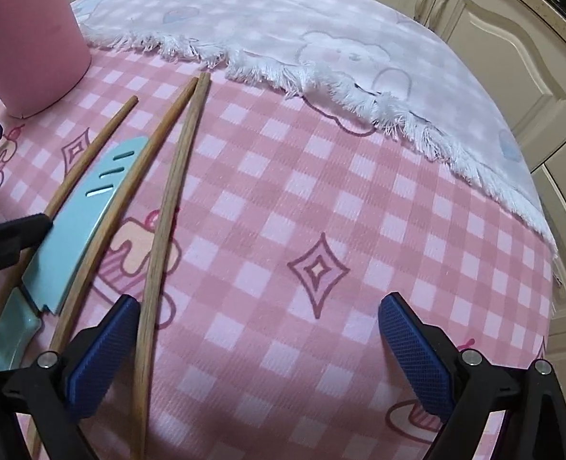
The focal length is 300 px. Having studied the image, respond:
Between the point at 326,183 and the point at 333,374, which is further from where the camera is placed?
the point at 326,183

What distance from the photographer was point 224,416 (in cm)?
9.7

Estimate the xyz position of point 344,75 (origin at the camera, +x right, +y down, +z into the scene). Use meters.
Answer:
(0.039, -0.092, 0.159)

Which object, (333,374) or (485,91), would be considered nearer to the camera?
(333,374)

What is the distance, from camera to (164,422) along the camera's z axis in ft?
0.305

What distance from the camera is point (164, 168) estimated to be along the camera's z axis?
0.133 meters

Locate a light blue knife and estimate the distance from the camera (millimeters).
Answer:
(83, 216), 115 millimeters

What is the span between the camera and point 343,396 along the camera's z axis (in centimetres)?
10.4

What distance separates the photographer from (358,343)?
11.2 centimetres

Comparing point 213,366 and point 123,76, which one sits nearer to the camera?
point 213,366

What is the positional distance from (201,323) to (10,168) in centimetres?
15.8

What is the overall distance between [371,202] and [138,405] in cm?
13.6

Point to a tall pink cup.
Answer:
(20, 34)

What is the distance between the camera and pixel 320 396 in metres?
0.104

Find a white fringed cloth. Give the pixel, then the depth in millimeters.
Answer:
[308, 43], 172 millimeters

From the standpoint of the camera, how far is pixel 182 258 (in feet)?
0.389

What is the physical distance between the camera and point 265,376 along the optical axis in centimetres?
10.5

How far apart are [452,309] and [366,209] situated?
6.5cm

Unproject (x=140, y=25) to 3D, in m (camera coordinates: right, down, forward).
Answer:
(-0.112, -0.163, 0.175)
